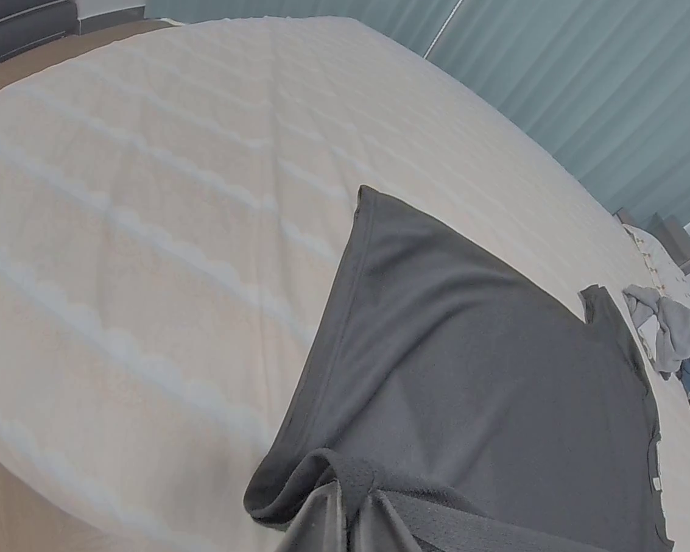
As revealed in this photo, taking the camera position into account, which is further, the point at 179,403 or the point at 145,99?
the point at 145,99

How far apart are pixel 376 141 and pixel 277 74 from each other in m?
0.19

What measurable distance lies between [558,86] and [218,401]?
1.75 meters

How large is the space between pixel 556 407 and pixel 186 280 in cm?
35.5

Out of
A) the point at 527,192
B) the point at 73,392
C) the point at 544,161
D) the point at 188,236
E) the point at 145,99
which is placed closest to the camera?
the point at 73,392

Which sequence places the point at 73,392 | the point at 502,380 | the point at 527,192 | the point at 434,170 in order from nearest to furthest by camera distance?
the point at 73,392 < the point at 502,380 < the point at 434,170 < the point at 527,192

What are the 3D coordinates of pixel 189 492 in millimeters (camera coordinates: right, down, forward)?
(-80, 106, 125)

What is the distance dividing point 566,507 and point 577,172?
175.4 cm

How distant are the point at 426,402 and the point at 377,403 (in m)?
0.04

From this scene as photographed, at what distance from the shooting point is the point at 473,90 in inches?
53.14

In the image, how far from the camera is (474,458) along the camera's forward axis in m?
0.20

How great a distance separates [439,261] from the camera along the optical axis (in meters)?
0.31

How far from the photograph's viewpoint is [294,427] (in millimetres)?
163

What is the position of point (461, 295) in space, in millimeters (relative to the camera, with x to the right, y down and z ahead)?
(112, 16, 292)

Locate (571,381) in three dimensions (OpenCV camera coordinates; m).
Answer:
(0.265, 0.113, 0.304)

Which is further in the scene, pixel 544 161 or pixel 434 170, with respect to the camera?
pixel 544 161

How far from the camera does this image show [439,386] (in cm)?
22.0

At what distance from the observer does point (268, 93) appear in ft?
1.27

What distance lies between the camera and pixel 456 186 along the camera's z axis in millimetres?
452

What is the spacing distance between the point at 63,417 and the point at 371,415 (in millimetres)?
177

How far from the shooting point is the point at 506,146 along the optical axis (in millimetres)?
796

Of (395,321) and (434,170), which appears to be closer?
(395,321)

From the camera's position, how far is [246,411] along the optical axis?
0.16 metres
